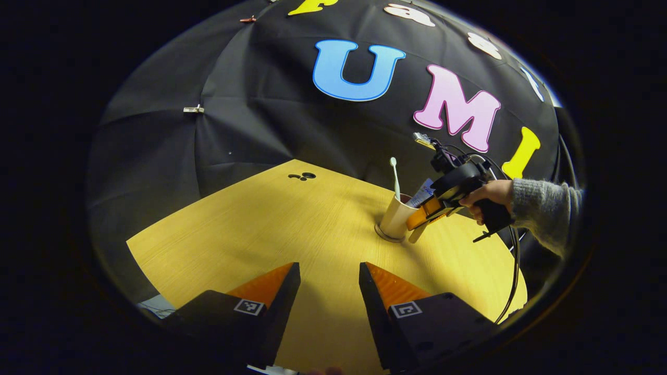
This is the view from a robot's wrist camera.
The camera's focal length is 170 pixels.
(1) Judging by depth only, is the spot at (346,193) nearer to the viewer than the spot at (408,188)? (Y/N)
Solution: Y
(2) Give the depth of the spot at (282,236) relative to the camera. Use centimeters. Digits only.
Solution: 30.6
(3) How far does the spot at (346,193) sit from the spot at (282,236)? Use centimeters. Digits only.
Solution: 31.5
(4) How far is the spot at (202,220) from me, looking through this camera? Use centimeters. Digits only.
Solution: 26.5
